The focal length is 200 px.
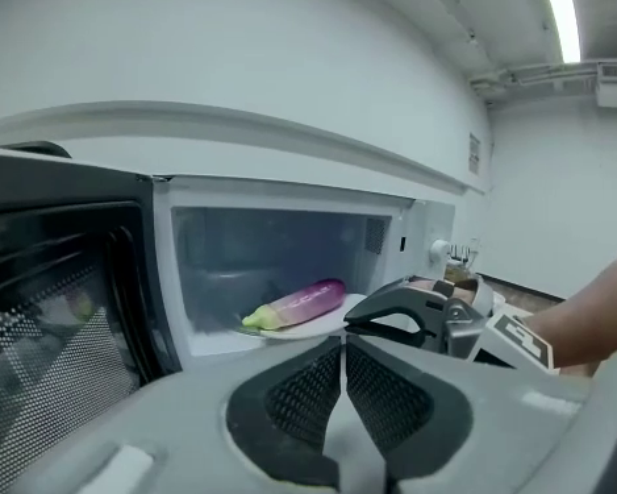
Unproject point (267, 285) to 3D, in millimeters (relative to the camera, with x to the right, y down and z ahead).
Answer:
(-93, 86, 449)

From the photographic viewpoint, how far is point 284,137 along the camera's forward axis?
4.011ft

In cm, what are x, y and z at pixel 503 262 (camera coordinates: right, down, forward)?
(322.7, 30.6, 236.9)

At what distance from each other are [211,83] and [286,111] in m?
0.464

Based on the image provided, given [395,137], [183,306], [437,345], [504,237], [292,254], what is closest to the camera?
[437,345]

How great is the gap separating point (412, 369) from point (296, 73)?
150.8 centimetres

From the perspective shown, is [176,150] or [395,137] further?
[395,137]

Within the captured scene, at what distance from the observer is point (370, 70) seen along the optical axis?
119.8cm

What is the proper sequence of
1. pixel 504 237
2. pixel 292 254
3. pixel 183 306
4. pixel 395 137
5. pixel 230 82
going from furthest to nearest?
pixel 504 237
pixel 395 137
pixel 230 82
pixel 292 254
pixel 183 306

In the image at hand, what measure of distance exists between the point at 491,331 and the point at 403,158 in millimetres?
1850

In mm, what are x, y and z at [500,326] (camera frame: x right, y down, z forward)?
(138, 61, 99)

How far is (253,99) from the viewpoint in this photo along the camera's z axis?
993 mm

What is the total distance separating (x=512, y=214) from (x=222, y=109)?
395.3 centimetres

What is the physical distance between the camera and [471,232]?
250.3 cm

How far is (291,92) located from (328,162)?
53.6 centimetres

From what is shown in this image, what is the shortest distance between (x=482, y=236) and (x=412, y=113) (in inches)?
105.34

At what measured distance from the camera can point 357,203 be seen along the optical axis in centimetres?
24.8

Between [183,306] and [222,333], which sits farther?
[222,333]

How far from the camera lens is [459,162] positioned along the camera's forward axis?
75.40 inches

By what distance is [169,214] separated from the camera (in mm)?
182

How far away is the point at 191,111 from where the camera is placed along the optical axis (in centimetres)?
94.8

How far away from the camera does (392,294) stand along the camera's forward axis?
18.0cm
